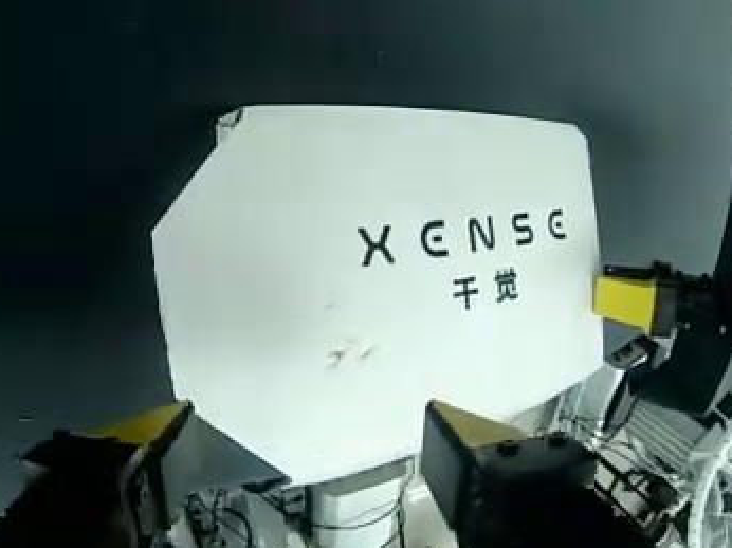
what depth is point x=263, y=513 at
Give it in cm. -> 106.3
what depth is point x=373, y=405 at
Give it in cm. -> 19.2
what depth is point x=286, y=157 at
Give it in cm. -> 16.3
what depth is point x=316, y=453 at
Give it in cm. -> 18.2
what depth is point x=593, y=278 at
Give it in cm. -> 25.6
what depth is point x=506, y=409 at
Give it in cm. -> 23.1
